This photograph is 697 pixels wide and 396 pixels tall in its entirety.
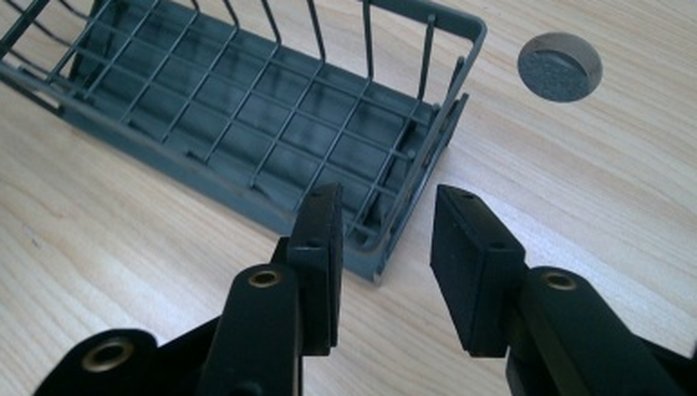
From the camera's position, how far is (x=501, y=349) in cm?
8.0

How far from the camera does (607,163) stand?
0.220 metres

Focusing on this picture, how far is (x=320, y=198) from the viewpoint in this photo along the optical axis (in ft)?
0.321

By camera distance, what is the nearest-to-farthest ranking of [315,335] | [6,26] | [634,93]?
[315,335]
[634,93]
[6,26]

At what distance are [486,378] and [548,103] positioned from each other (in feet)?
0.529

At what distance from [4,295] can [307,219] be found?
25.2cm

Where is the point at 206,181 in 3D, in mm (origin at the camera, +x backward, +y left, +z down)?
(-237, 85, -10)

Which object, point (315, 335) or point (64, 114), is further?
point (64, 114)

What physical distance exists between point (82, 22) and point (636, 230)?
0.385 m

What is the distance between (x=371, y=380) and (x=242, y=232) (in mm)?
108

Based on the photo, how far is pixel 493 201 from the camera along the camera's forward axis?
0.724 feet

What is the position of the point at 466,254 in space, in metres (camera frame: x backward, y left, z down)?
(-0.082, -0.025, 0.012)

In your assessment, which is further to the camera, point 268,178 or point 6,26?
point 6,26

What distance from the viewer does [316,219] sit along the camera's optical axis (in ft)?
0.287

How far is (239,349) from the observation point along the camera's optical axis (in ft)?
0.184

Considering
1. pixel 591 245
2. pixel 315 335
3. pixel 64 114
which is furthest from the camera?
pixel 64 114

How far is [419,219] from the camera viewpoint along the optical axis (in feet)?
0.727

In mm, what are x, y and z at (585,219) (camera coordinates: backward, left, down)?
(-213, -131, 12)

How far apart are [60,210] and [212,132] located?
4.26 inches

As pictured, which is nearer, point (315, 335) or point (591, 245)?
point (315, 335)

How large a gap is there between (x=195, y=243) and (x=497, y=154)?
0.184 m

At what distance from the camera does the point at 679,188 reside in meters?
0.212

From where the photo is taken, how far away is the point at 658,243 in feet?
0.674
